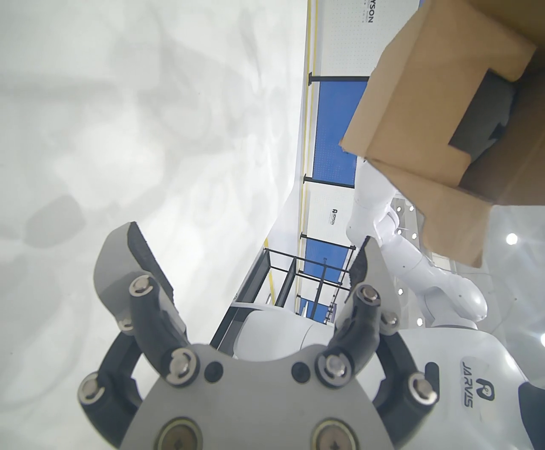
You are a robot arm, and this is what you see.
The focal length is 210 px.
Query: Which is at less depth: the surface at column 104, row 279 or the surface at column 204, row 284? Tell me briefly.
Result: The surface at column 104, row 279, it seems.
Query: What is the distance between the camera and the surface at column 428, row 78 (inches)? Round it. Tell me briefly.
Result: 4 inches from the camera.
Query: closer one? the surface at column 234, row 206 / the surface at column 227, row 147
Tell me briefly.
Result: The surface at column 227, row 147 is closer to the camera.
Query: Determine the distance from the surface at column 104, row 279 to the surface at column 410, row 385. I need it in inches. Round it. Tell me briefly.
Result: The distance is about 4 inches.
